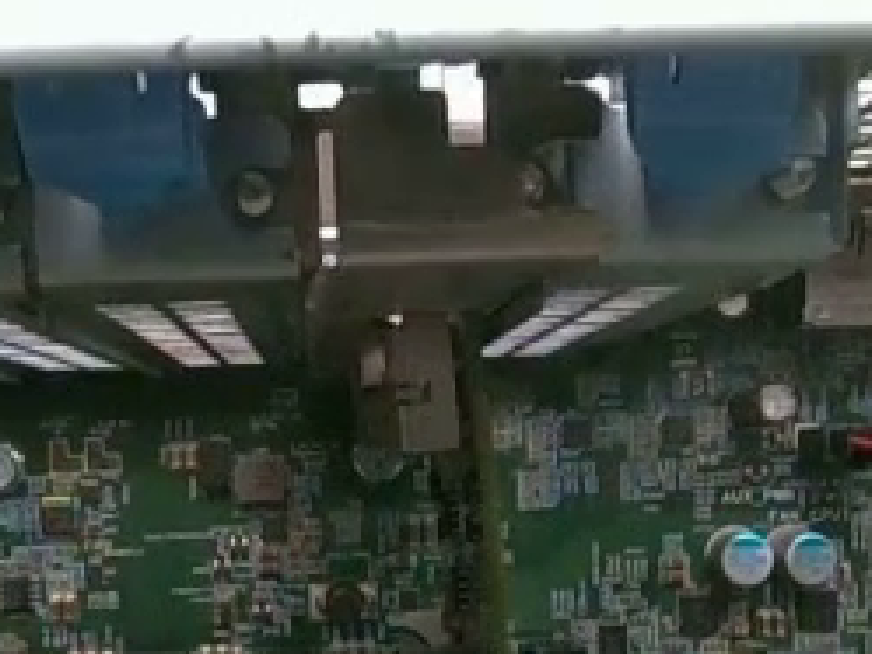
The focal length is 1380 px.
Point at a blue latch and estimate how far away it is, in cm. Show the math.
Location: (117, 145)
Opposite edges: (23, 149), (205, 142)
Size in the image = √((205 - 23)² + (149 - 142)²) = 182 px
Physical size ≈ 1.2 cm
Depth = focal length × physical size / size in the image = 1380 × 1.2 / 182 = 9.1 cm
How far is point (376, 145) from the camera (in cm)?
10.3
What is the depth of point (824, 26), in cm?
6.4
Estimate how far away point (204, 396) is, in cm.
21.3
